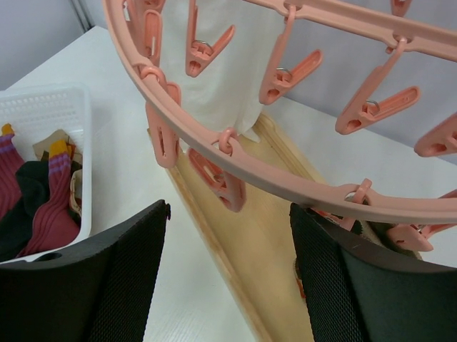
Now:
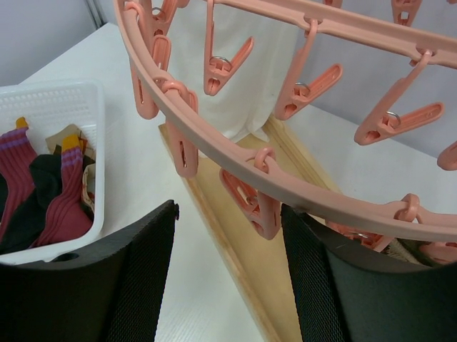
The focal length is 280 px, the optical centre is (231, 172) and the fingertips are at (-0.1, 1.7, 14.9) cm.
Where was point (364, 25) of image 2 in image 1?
[342, 11]
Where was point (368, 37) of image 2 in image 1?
[346, 23]
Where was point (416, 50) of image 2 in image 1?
[392, 37]
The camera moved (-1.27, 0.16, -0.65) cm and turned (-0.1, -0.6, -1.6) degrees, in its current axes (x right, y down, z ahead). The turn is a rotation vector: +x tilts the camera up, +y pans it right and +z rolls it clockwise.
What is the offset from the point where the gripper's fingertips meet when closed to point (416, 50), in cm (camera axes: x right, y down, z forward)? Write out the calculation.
Same point in image 1: (392, 37)
Lens distortion: too large to triangulate
Estimated depth ≈ 15.6 cm
Right of the camera ≈ 10.5 cm
Down from the camera ≈ -6.9 cm
Offset = (right, down, depth) − fingertips = (10.5, -6.9, 15.6) − (-0.1, 1.7, 14.9) = (10.6, -8.6, 0.7) cm
Would closing now pinch that exact spot? no
